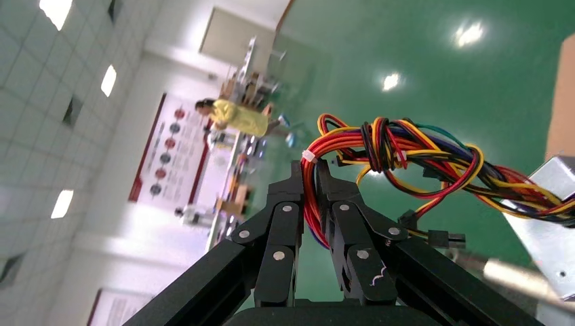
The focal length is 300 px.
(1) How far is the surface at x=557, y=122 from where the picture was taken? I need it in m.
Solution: 0.470 metres
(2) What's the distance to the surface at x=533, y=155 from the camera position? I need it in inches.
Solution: 20.3 inches
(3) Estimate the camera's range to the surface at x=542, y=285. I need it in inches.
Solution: 15.6 inches
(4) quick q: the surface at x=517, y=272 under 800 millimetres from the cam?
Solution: yes
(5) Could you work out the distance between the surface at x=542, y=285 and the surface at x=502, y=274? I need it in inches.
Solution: 2.2 inches
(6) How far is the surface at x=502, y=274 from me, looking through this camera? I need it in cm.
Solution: 44.9 centimetres
